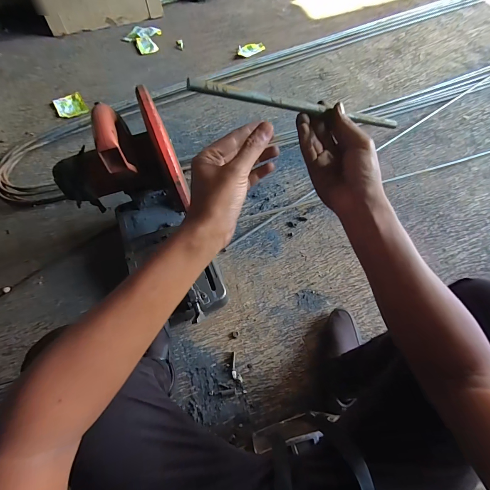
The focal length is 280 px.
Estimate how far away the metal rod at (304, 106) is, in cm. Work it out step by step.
Endpoints: (187, 83), (397, 125)
Real span ≈ 24.6 cm
Span in pixels = sqrt((397 - 187)^2 + (125 - 83)^2) = 214 px
Distance from the camera = focal length * real span / span in pixels = 280 * 24.6 / 214 = 32.2 cm
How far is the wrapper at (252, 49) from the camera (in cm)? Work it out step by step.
Endpoints: (236, 52), (265, 47)
Real span ≈ 15.7 cm
Span in pixels = sqrt((265 - 236)^2 + (52 - 47)^2) = 29 px
Distance from the camera = focal length * real span / span in pixels = 280 * 15.7 / 29 = 151.6 cm
